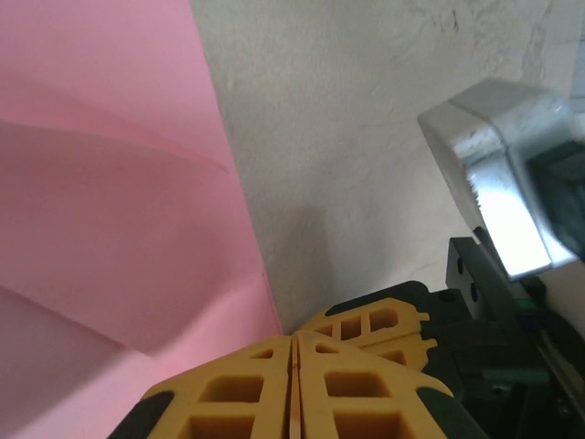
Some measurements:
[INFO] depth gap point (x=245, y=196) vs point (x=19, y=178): 4.2 centimetres.
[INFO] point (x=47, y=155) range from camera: 7.4 centimetres.
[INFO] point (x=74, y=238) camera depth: 8.1 centimetres.
